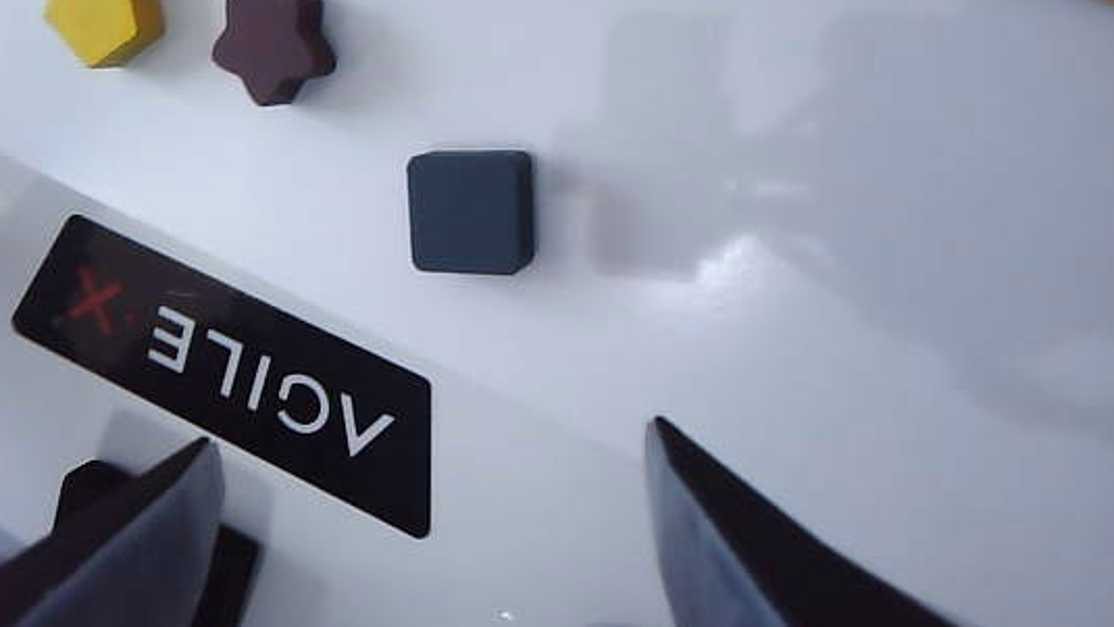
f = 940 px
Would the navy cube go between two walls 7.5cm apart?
Yes
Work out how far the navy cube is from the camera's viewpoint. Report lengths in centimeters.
24.7cm
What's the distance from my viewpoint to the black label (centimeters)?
34.8cm
